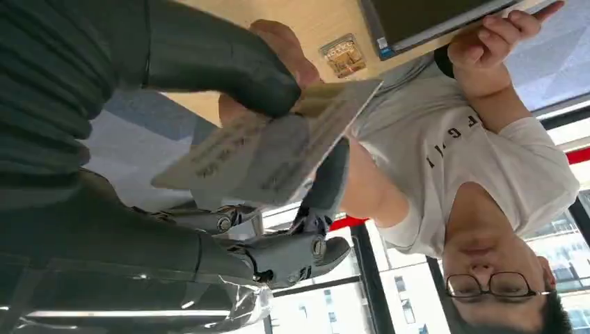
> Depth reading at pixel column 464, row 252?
Pixel column 464, row 252 sits about 57.3 cm away.
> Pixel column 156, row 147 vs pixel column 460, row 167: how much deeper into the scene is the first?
Estimated 145.7 cm.
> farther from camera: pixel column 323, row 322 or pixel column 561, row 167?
Pixel column 323, row 322 lies farther out.
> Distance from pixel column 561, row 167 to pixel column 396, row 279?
That's roughly 298.1 cm.
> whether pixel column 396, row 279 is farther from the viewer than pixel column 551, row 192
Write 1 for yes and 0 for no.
1
